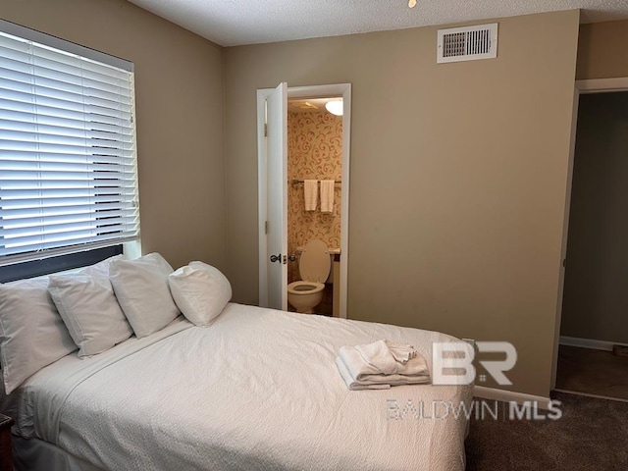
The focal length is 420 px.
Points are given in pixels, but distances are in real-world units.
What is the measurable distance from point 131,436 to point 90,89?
5.94 feet

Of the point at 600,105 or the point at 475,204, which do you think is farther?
the point at 600,105

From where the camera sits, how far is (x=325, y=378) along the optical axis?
1.80 metres

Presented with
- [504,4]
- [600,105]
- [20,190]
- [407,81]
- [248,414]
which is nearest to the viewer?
[248,414]

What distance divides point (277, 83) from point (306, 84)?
25 centimetres

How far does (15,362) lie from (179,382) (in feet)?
2.23

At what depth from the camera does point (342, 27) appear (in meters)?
2.92

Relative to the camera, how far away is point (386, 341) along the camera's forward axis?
2.02 meters

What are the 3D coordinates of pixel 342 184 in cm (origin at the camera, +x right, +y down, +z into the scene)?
(22, -38, 318)

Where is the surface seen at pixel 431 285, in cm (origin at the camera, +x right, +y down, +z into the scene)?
(85, 36, 304)

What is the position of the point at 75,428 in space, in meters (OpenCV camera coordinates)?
(-0.92, 0.74, 1.62)

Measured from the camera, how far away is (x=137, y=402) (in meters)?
1.59

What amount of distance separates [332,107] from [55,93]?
236cm

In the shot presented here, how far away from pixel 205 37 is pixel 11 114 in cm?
164

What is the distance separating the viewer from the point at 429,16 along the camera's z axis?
2684mm

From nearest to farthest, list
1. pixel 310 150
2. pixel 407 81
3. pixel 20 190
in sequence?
pixel 20 190 → pixel 407 81 → pixel 310 150

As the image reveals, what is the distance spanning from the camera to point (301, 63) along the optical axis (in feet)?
10.5

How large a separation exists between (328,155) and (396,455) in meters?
3.85

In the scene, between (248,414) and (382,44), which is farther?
(382,44)

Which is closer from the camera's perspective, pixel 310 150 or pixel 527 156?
pixel 527 156

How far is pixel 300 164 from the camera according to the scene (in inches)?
193

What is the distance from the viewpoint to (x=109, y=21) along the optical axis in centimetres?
238

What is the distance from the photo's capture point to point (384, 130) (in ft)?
9.95
